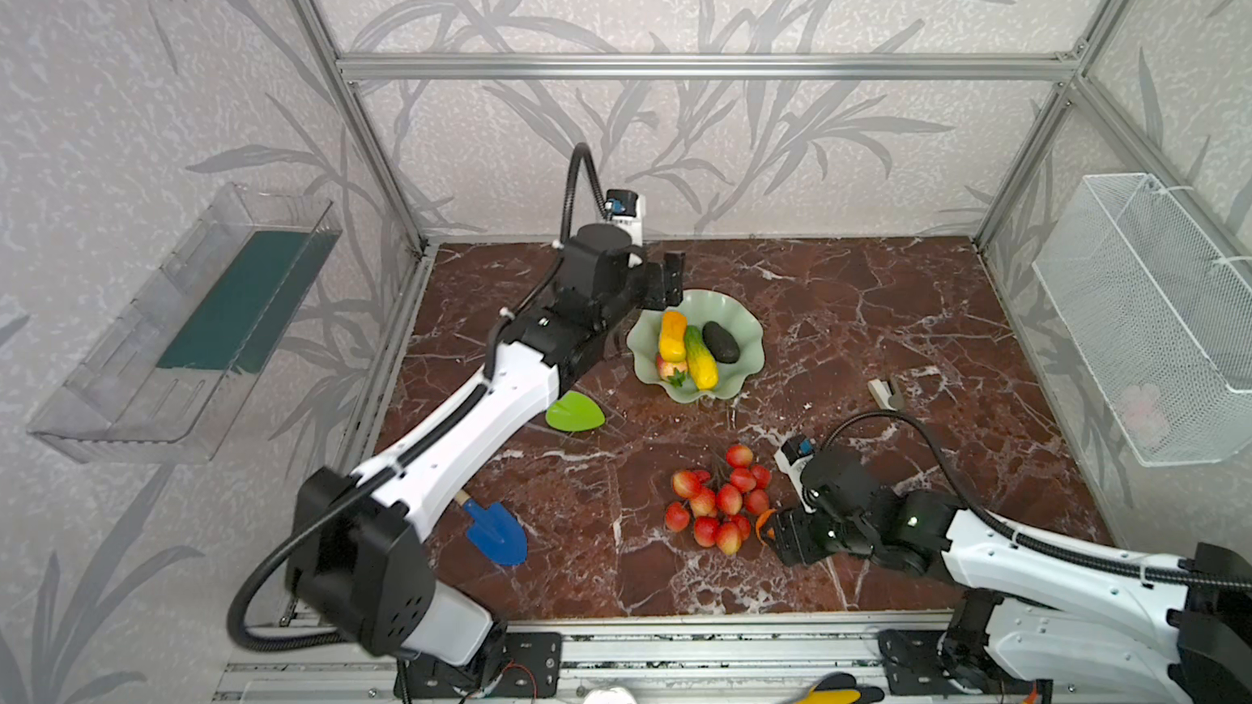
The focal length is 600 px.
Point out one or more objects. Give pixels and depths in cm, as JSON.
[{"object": "blue toy shovel", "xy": [494, 527], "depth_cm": 86.0}, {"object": "white wire mesh basket", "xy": [1165, 369], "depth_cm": 80.2}]
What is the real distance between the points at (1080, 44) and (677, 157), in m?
0.680
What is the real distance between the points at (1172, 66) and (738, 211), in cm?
70.1
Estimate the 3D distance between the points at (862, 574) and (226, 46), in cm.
109.2
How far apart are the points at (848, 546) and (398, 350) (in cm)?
83.5
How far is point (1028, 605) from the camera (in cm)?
62.1
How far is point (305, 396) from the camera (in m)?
0.924
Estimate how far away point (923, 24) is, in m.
0.941
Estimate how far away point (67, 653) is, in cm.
56.2
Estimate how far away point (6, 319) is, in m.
0.511
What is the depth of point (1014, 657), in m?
0.618
